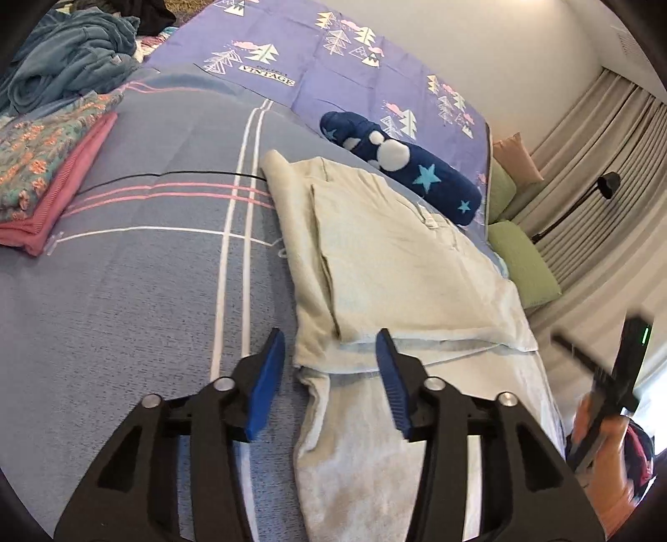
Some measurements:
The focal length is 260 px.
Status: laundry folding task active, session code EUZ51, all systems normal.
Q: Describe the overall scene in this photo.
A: A beige garment lies on a blue-grey bed cover in front of a black gripper with blue-tipped jaws. Folded clothes are on the left, and a navy roll with stars lies behind the garment. Pillows, long curtains and a hand holding a black device are on the right.
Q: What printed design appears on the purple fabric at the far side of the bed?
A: It is printed with white and yellow tree shapes and some lettering.
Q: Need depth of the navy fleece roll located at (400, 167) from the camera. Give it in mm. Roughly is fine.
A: about 440 millimeters
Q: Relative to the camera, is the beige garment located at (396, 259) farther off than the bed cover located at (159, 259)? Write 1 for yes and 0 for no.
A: 1
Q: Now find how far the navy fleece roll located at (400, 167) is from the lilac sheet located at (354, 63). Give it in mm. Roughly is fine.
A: about 663 millimeters
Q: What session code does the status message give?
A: EUZ51
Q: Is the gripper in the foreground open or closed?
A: The gripper is open, with its two jaws apart.
